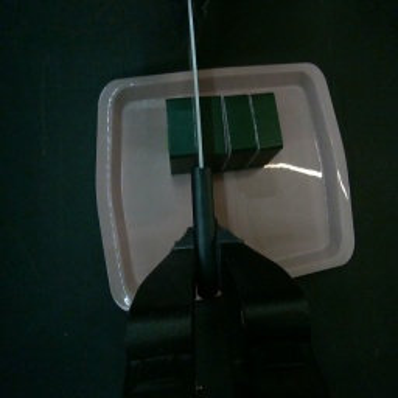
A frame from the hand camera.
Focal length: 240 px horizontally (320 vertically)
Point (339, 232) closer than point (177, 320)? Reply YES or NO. NO
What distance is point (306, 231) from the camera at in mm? 188
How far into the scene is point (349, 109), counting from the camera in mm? 206
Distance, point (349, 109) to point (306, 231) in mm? 90
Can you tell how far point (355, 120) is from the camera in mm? 206
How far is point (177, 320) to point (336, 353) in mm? 168
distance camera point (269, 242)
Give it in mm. 183
